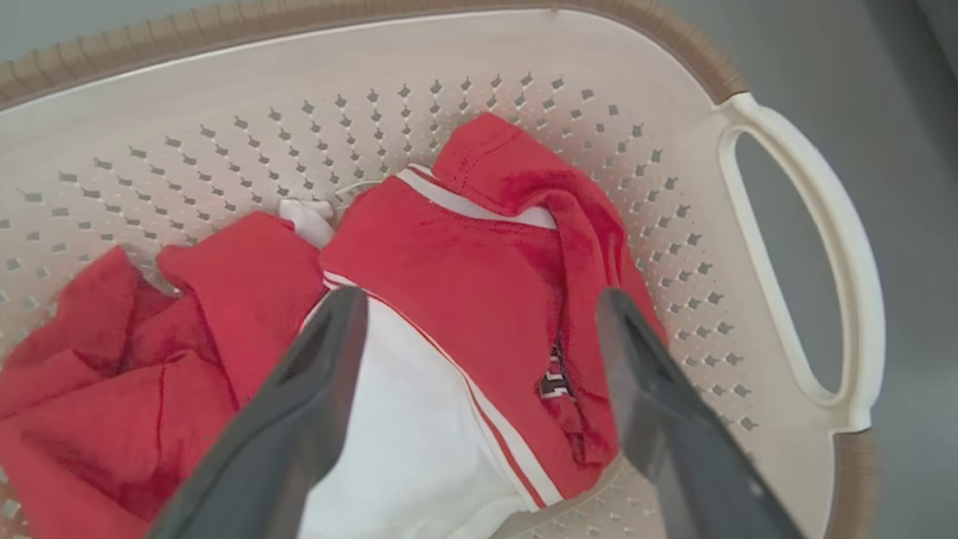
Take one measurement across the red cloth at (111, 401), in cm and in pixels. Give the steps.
Actual size ≈ 15.0 cm
Edge pixels: (26, 515), (252, 214)
Apparent size = sqrt((252 - 26)^2 + (515 - 214)^2) = 376 px
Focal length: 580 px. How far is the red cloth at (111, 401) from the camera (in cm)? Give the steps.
Distance = focal length * actual size / apparent size = 580 * 15.0 / 376 = 23.1 cm
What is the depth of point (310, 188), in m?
0.285
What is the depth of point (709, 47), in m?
0.205
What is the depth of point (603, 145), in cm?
25.8
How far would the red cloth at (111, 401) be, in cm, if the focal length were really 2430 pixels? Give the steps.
Distance = focal length * actual size / apparent size = 2430 * 15.0 / 376 = 96.9 cm
